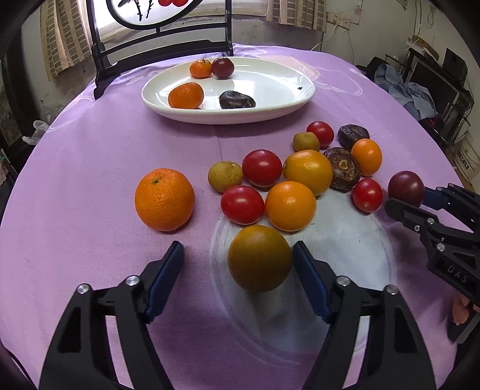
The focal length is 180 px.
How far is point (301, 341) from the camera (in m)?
0.09
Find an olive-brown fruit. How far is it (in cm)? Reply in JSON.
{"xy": [259, 259], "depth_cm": 9.2}
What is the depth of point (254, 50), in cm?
39.9
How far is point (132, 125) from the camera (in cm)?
20.8
